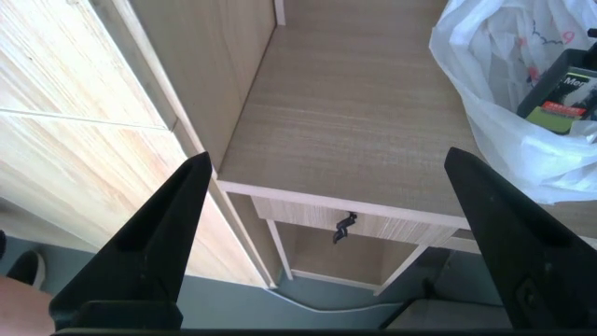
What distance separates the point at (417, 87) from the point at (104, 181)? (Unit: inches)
17.7
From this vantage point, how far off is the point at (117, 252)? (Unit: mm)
78
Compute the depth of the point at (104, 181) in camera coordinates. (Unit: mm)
398
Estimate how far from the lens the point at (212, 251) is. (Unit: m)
0.638
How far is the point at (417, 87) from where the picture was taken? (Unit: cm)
43.9
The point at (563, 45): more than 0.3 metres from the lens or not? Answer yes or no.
Yes.
